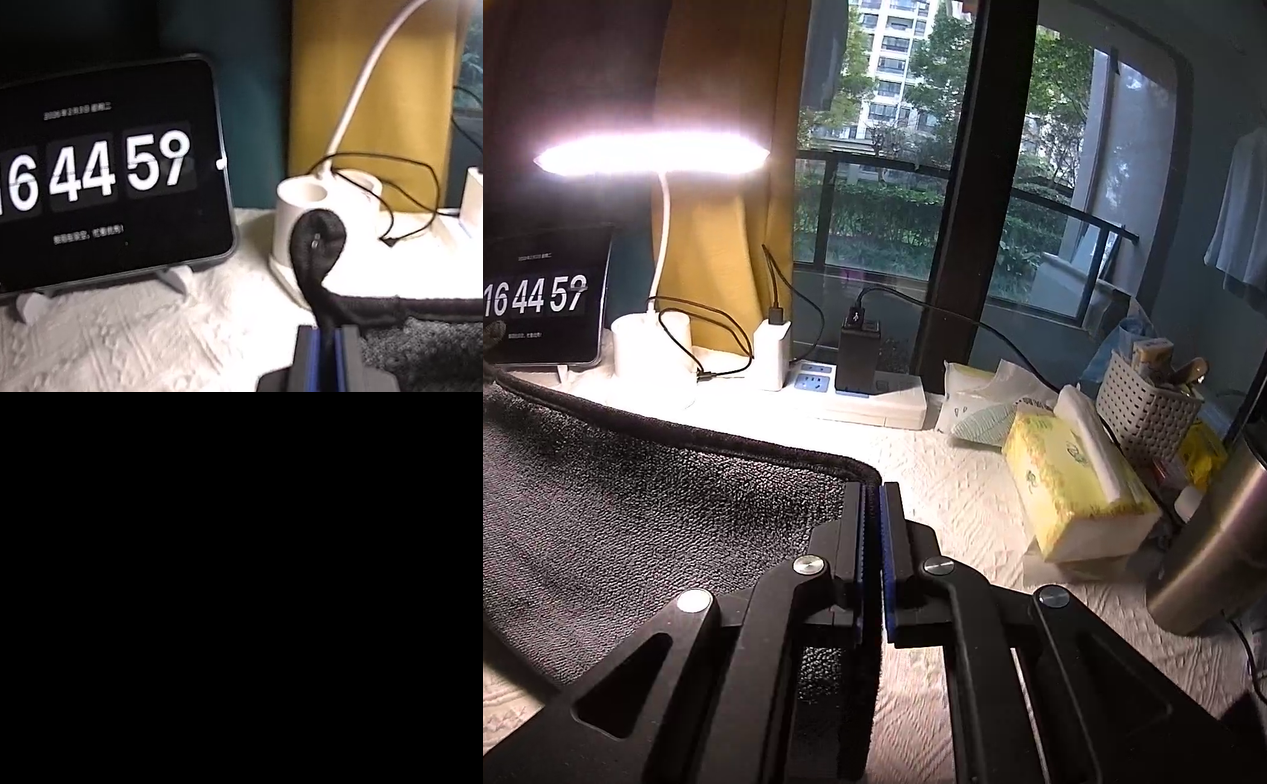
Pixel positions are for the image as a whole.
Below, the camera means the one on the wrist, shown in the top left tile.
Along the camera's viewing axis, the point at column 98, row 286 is 33.0 centimetres out.
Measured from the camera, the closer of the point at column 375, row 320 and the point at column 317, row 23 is the point at column 375, row 320.
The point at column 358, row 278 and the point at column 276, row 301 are 6.8 centimetres apart.
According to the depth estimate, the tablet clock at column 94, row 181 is 32.6 centimetres from the camera.
